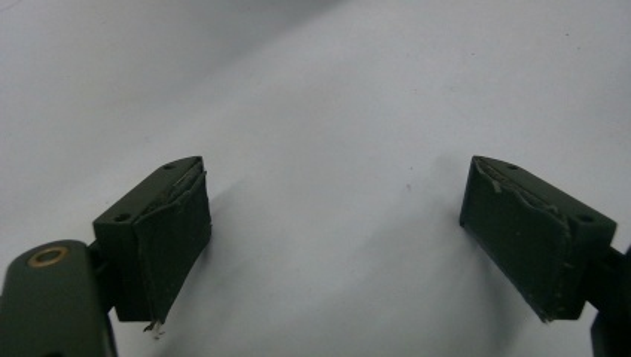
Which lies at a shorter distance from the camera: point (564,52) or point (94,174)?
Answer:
point (94,174)
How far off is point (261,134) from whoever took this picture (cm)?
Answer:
11.8
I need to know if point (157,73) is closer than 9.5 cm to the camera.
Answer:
No
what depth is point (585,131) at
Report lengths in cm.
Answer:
11.8
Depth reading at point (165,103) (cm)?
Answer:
12.5
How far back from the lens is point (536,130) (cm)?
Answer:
11.8
